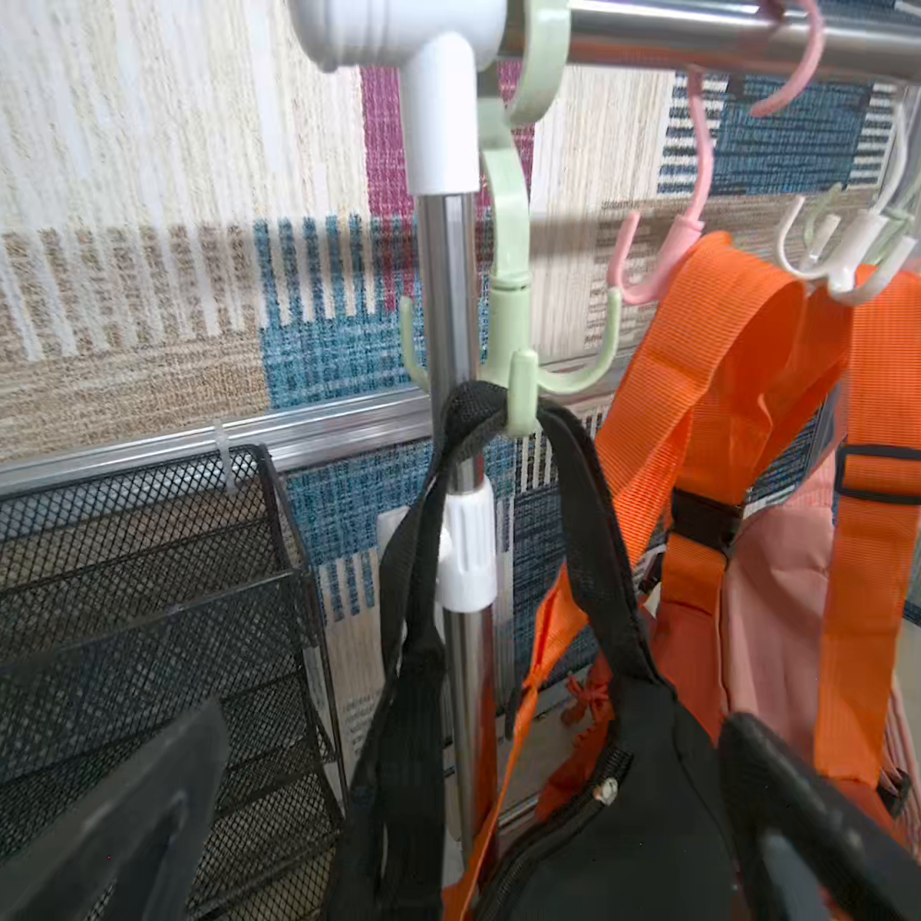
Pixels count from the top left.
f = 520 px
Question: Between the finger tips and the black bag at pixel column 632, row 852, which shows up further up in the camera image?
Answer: The finger tips.

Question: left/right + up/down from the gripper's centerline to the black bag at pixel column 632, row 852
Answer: 7.5 cm right and 17.9 cm down.

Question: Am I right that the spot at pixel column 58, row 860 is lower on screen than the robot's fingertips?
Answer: Yes.

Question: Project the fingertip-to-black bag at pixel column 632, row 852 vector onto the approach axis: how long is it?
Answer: About 7.3 cm.

